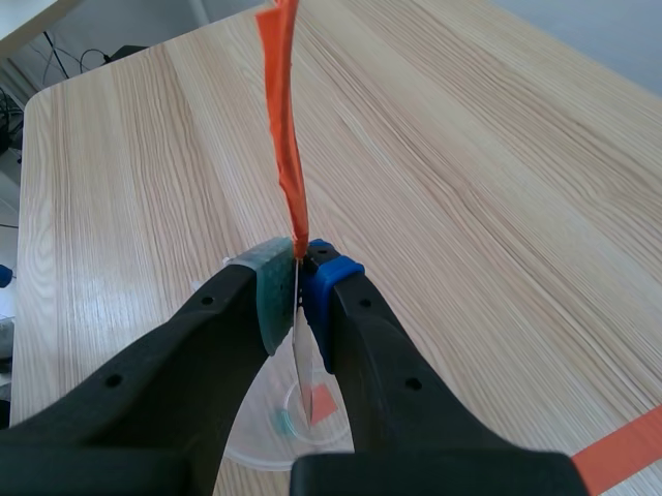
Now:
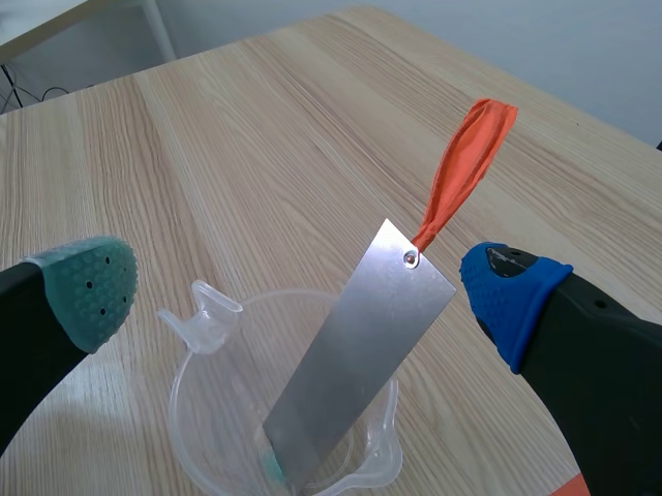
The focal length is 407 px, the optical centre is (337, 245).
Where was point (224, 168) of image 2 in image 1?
[253, 145]
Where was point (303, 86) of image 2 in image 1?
[331, 53]
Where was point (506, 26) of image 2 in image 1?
out of view
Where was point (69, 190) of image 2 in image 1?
[111, 167]
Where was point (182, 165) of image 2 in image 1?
[213, 141]
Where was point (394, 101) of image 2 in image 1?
[424, 69]
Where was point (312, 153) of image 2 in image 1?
[338, 128]
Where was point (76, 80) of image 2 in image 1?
[110, 40]
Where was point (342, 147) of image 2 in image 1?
[368, 121]
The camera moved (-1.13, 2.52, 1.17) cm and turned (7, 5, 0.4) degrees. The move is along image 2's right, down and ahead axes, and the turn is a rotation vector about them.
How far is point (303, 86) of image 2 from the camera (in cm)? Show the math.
Match in image 1: (331, 53)
Lens distortion: small
Corrected for the turn = (331, 53) rotated by (-7, -5, -0.4) degrees = (295, 110)
Disparity in y = 110 - 86 = 24 px
Pixels from centre = 110 - 245 = -135 px
Depth = (focal length · move down - pixels from centre · move ahead) / disparity = (407 · 2.52 - (-135) · 1.17) / 24 = (1025.64 - (-157.95)) / 24 = 1183.59 / 24 = 49.3 cm
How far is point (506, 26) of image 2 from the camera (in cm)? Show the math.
Match in image 1: out of view, so can't triangulate
Estimated depth ≈ 71.3 cm
